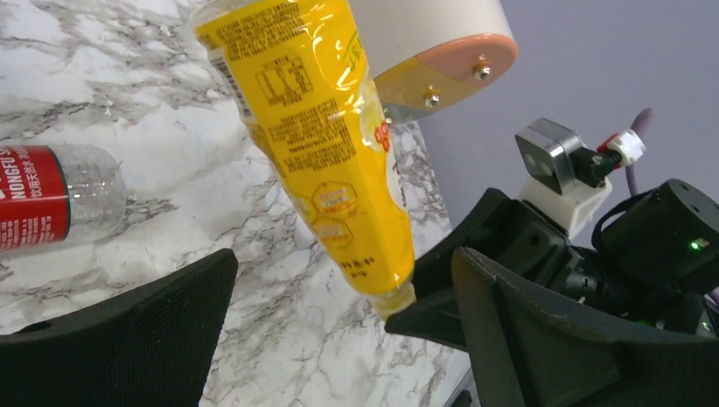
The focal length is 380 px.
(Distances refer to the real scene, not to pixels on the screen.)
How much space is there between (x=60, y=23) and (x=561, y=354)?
1.343 ft

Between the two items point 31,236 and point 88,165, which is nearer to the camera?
point 31,236

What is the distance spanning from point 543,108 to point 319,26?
26.08 inches

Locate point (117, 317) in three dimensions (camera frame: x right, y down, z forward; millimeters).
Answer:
(-53, 25, 82)

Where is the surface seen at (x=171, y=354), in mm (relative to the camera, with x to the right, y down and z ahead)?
(-50, 40, 100)

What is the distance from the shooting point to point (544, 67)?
684 millimetres

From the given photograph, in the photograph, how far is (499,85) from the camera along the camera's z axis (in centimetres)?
73.2

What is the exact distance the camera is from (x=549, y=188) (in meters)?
0.261

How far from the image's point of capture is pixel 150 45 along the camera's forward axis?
36.6cm

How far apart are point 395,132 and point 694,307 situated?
51.4 cm

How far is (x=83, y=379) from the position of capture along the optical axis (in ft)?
0.226

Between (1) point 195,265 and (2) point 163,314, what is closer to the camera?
(2) point 163,314

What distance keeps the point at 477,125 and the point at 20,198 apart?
71.8 centimetres

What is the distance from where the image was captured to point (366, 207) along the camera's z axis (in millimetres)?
183

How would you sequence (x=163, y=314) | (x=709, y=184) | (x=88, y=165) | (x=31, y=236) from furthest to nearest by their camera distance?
(x=709, y=184) > (x=88, y=165) > (x=31, y=236) > (x=163, y=314)

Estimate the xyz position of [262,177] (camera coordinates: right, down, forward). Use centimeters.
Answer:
(-10.9, -3.0, 43.1)

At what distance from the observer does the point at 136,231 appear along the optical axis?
311mm

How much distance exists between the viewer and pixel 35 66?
0.943 feet

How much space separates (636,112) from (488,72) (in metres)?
0.329

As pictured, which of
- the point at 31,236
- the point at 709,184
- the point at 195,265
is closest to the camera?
the point at 195,265

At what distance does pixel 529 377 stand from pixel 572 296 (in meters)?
0.218

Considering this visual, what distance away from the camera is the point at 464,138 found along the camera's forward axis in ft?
2.569
